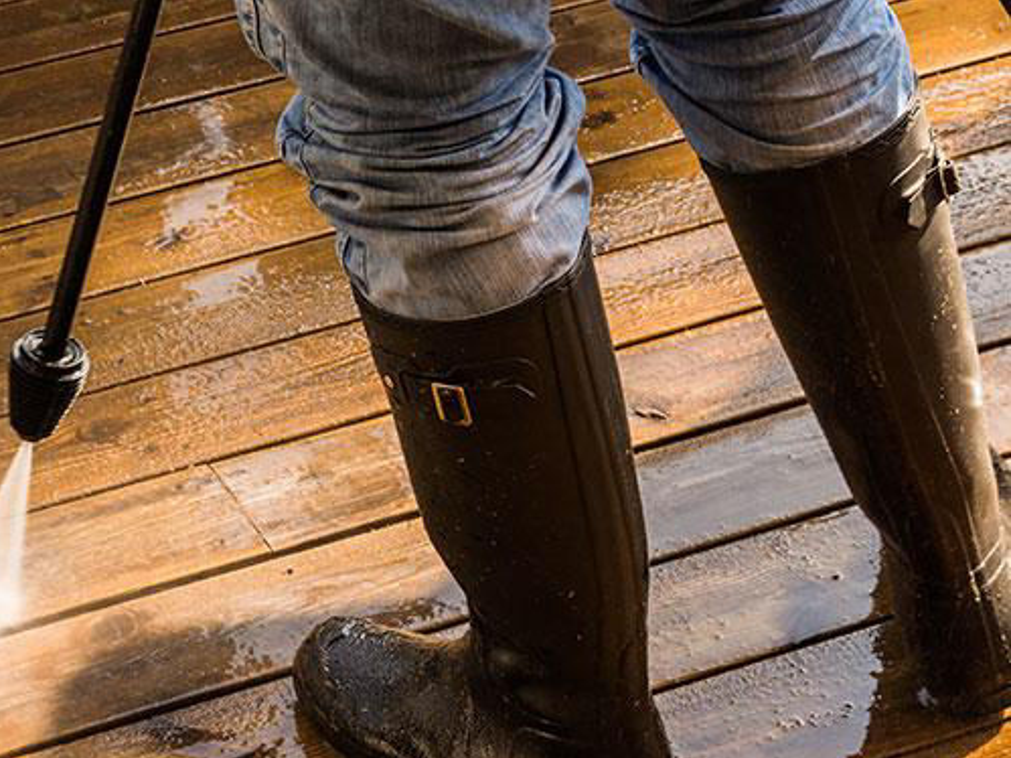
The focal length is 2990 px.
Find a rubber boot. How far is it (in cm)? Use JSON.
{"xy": [519, 578], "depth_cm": 190.0}
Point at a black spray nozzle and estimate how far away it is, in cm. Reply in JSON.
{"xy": [43, 384], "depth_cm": 222.8}
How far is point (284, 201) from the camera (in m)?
2.901
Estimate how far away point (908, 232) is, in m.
1.924
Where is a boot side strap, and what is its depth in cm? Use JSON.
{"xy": [460, 390], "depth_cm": 183.3}
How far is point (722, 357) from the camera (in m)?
2.554
